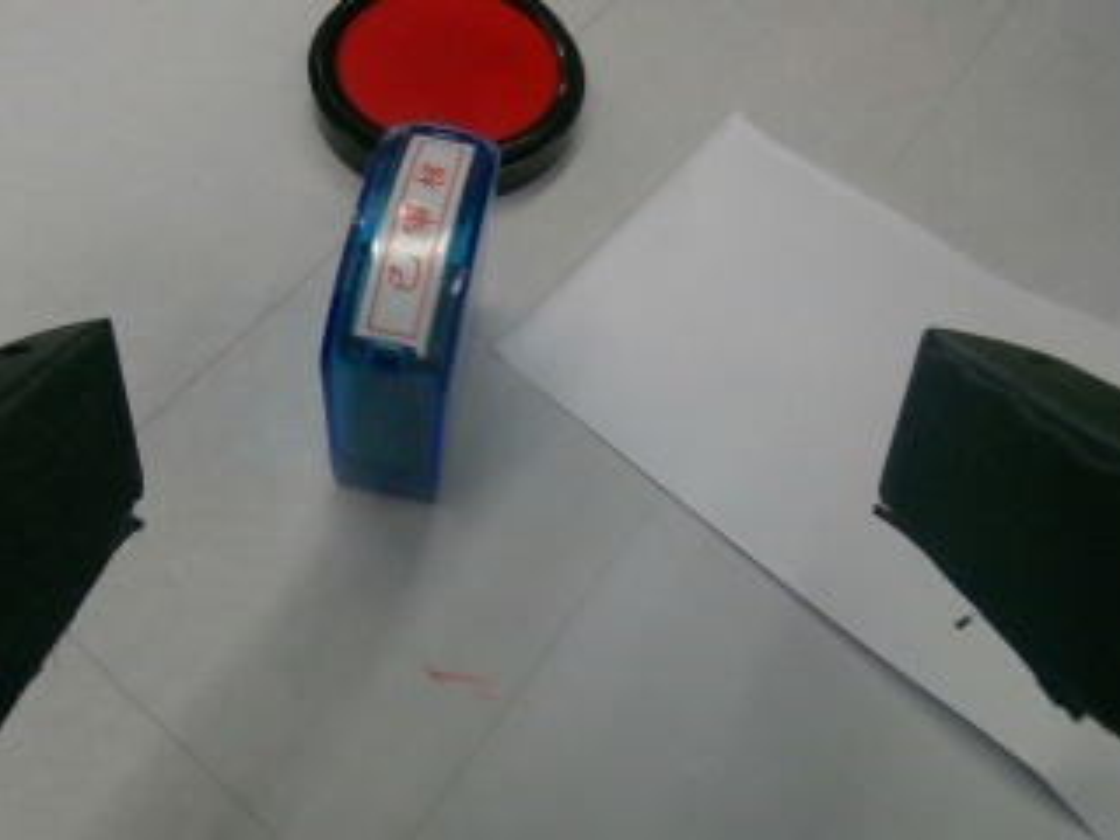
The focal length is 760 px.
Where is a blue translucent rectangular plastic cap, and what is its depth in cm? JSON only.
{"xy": [390, 351], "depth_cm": 10.8}
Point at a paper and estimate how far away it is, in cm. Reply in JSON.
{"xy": [719, 344], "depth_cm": 17.5}
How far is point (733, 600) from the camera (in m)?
0.151
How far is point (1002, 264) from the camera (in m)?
0.192
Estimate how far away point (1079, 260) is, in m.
0.194
